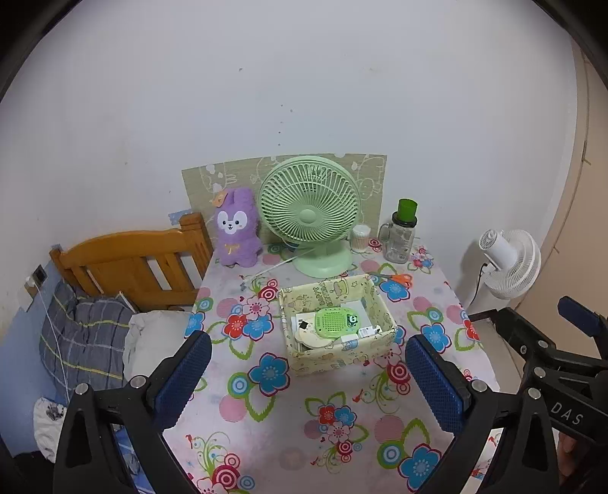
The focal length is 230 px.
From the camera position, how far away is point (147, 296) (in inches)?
33.23

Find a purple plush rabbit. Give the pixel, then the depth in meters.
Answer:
[236, 228], 0.612 meters

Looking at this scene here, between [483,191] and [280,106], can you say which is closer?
[280,106]

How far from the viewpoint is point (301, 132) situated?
0.54 metres

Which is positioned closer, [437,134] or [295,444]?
[295,444]

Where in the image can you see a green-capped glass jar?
(403, 236)

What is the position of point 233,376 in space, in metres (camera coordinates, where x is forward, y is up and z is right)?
(0.419, -0.223, -0.149)

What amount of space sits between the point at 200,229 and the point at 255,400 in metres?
0.51

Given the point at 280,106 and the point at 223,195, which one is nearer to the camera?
the point at 280,106

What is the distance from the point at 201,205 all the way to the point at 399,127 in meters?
0.63

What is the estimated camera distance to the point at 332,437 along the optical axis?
32.2cm

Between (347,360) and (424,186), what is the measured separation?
1.912 feet

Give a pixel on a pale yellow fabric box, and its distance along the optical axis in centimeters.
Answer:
(374, 348), 40.0 centimeters

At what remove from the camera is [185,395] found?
79mm

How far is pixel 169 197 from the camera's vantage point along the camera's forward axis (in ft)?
2.03

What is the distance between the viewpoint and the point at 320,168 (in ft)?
1.34

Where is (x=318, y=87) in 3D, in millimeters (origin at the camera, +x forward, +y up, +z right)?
(461, 446, 28)

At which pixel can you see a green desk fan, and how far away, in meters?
(310,213), 0.454 meters

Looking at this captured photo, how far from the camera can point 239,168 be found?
1.944ft

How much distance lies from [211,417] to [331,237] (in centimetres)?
45.8

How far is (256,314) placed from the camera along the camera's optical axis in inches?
21.33

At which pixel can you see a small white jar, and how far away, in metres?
(360, 238), 0.671 metres

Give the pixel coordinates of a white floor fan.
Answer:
(509, 262)
